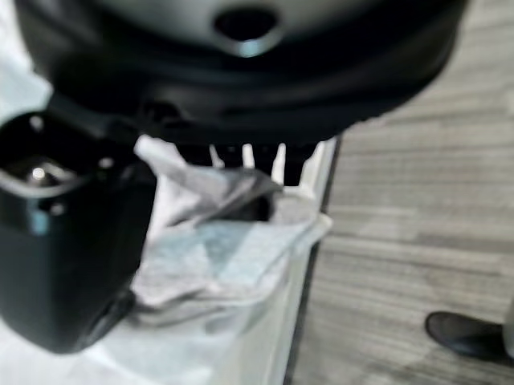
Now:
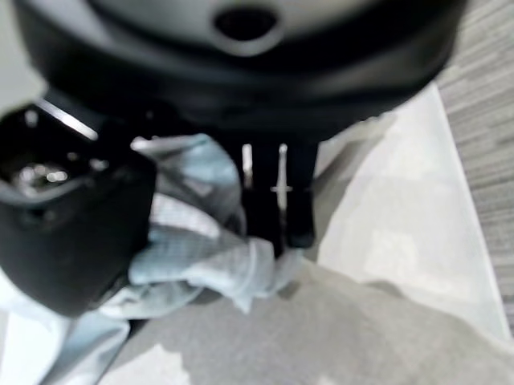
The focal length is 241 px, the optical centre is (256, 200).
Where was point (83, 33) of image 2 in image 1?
on the gripper
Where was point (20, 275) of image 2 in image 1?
on the gripper
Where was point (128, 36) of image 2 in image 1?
on the gripper
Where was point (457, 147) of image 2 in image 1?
hidden
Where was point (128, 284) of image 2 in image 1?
on the gripper
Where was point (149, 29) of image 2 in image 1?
on the gripper
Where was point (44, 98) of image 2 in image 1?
on the gripper
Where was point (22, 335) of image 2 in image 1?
out of view
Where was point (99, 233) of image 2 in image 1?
on the gripper
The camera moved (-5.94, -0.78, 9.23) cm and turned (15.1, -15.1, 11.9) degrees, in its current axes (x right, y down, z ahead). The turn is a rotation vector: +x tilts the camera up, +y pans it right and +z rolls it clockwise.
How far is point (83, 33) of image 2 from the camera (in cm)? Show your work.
Same point in image 1: it moves with the camera, so can't triangulate
Depth by eye ~ 4.5 cm
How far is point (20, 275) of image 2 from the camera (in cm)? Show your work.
Same point in image 1: it moves with the camera, so can't triangulate
Depth by eye ~ 5.8 cm
